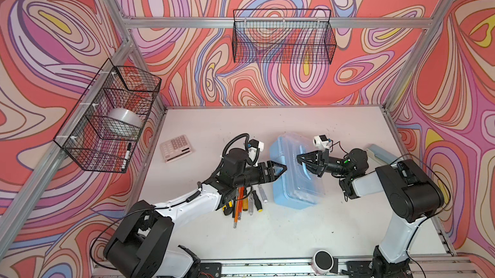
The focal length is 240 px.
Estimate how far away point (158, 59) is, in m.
1.055
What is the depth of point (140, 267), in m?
0.415
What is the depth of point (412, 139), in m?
1.078
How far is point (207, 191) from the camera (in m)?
0.602
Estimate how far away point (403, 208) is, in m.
0.518
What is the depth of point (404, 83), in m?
1.146
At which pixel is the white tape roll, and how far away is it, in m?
(126, 124), 0.713 m
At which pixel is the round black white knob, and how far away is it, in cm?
(322, 262), 72.7 cm
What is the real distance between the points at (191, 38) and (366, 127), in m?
0.904
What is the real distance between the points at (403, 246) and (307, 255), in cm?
31.2
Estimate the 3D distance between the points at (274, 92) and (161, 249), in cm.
91.8
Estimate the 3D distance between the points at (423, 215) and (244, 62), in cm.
88.1
